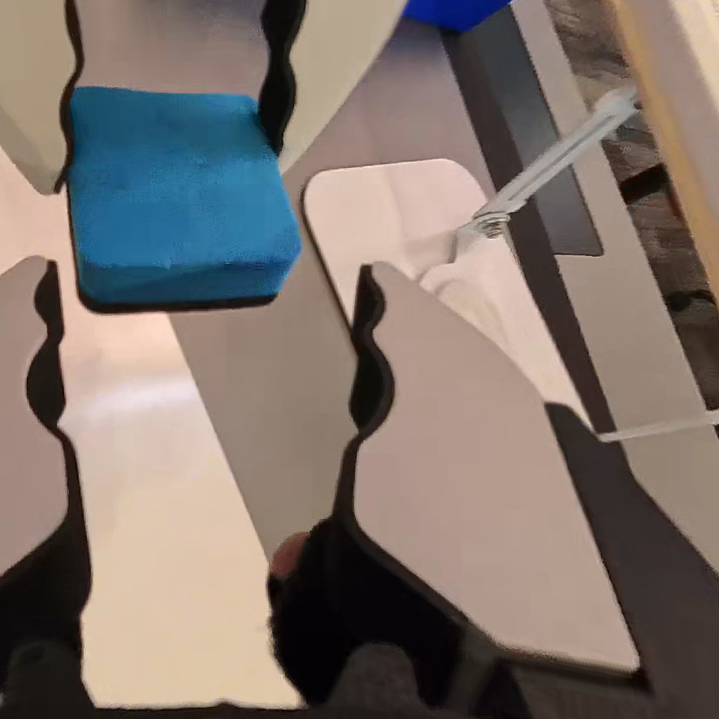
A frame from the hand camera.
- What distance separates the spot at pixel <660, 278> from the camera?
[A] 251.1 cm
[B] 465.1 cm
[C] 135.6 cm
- [A] 251.1 cm
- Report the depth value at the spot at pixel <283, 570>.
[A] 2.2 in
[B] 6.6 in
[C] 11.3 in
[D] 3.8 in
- [C] 11.3 in
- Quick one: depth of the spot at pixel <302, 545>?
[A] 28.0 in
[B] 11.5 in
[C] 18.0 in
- [B] 11.5 in
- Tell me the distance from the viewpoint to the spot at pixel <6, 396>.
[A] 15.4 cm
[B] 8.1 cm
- [B] 8.1 cm
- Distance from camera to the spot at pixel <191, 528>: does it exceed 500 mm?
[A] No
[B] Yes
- [A] No
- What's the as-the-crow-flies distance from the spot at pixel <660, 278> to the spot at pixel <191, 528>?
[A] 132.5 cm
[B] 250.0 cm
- [B] 250.0 cm
